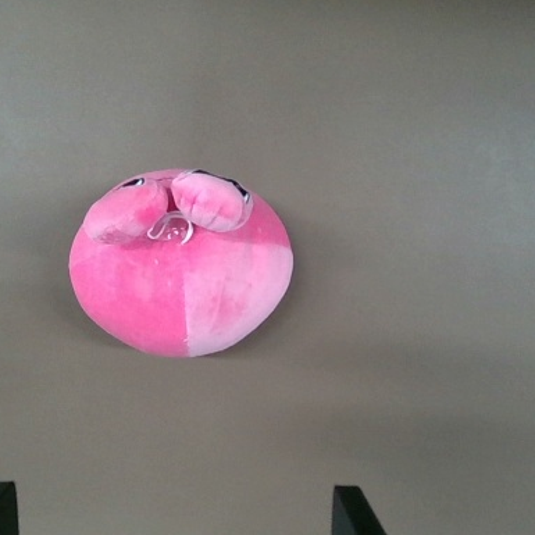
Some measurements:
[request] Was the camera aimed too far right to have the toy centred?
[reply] yes
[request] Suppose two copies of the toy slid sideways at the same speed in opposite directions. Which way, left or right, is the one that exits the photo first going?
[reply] left
